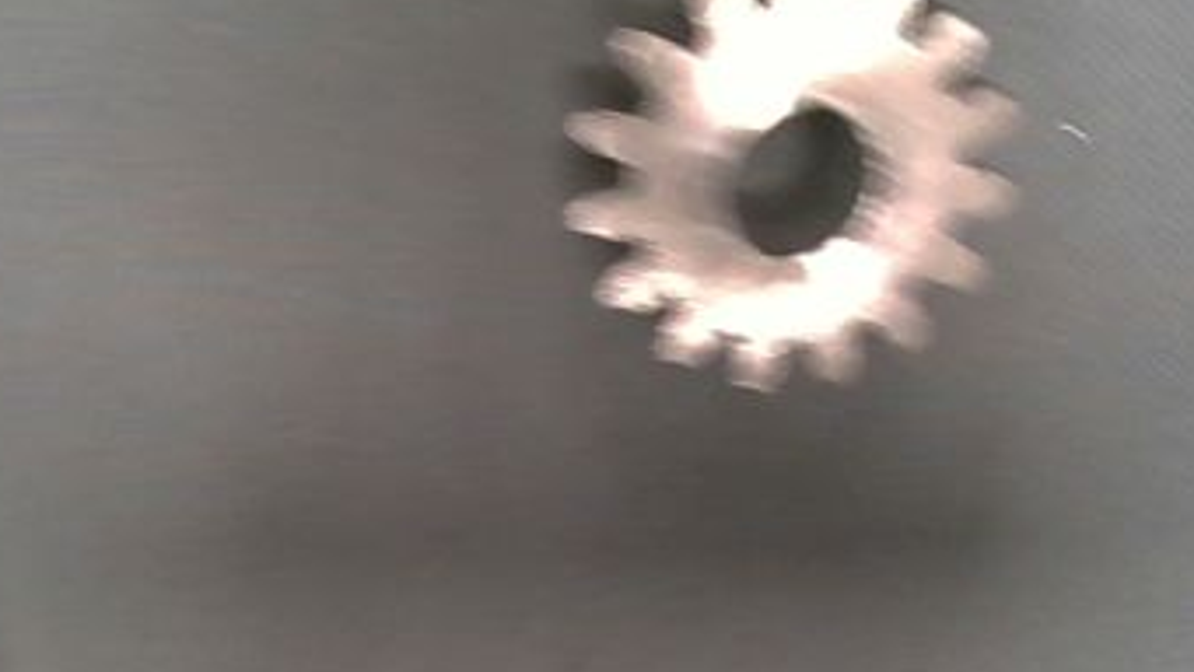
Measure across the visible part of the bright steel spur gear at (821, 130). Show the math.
Actual size ≈ 3.8 cm
Edges: (653, 310), (934, 12)
Apparent size = √((934 − 653)² + (310 − 12)²) = 410 px
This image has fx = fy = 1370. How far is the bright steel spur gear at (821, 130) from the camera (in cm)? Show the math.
Distance from the camera = focal length × actual size ÷ apparent size = 1370 × 3.8 ÷ 410 = 12.7 cm
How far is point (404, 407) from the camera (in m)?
0.162
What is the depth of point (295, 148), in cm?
14.6
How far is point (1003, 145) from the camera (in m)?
0.154
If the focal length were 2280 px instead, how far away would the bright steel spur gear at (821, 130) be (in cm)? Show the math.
Distance from the camera = focal length × actual size ÷ apparent size = 2280 × 3.8 ÷ 410 = 21.1 cm
